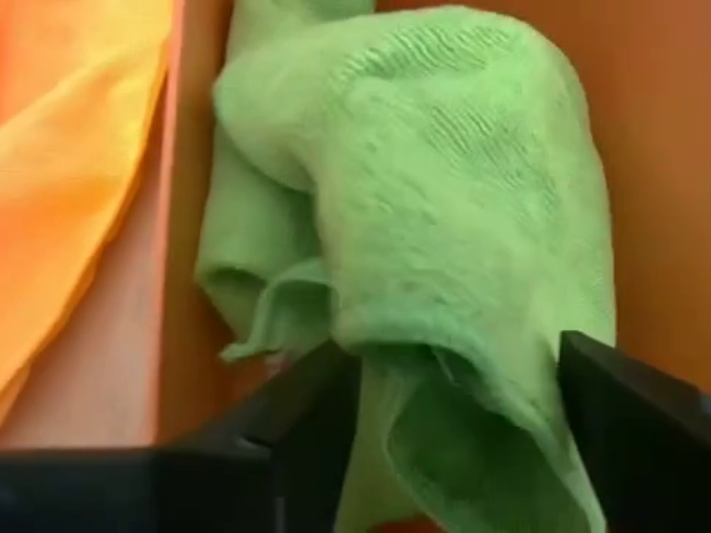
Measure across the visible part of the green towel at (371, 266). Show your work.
True span ≈ 12.1 cm
Edges: (197, 266), (611, 266)
Span in pixels = 611 - 197 = 414 px
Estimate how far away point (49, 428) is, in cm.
17.3
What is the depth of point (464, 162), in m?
0.120
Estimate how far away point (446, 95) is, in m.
0.123
